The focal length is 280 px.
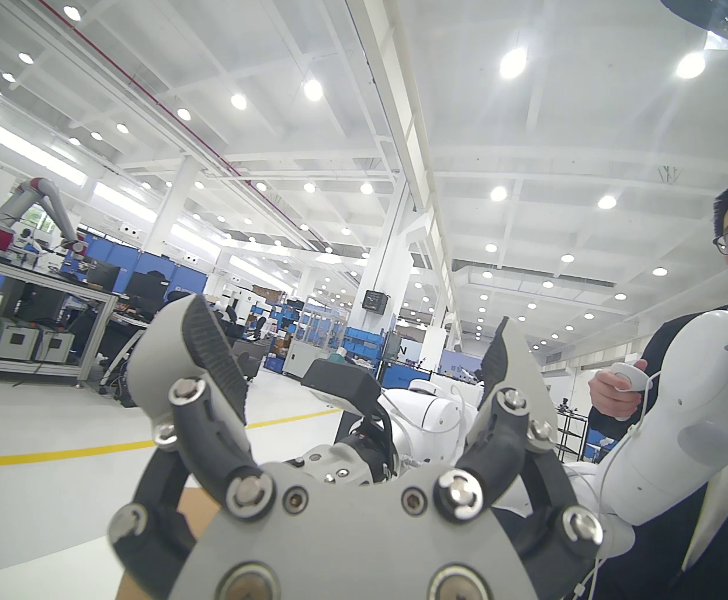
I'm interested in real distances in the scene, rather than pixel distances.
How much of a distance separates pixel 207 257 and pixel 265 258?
4.280 feet

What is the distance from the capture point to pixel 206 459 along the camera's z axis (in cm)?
6.4

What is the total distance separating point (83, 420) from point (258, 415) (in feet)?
5.251

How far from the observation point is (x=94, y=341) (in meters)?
2.362

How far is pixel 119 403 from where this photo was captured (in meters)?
2.278

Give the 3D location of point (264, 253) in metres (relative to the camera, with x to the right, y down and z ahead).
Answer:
(-2.336, -1.089, 6.506)

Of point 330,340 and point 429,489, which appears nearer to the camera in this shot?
point 429,489

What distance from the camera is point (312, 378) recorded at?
0.239 metres

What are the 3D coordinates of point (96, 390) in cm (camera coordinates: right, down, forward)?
(-243.6, 81.8, 233.5)

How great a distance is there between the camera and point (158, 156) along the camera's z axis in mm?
5665

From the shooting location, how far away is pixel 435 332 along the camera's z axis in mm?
6870

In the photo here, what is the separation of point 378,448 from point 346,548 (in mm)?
239

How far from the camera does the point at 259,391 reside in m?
4.114

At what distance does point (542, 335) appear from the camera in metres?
7.243

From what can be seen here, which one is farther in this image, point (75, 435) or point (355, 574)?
point (75, 435)

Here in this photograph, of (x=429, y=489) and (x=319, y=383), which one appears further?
(x=319, y=383)

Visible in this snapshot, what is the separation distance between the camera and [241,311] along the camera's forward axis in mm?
4515

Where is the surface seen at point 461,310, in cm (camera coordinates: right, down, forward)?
(260.4, 28.9, 747.0)

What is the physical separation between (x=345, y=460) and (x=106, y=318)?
3.186 metres

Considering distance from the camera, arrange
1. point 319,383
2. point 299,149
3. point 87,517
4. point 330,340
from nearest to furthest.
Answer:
point 319,383 < point 87,517 < point 299,149 < point 330,340

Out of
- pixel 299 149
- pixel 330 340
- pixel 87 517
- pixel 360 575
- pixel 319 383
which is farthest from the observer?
pixel 330 340

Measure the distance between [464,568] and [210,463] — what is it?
0.193 feet

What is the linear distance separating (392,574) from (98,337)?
3378 mm
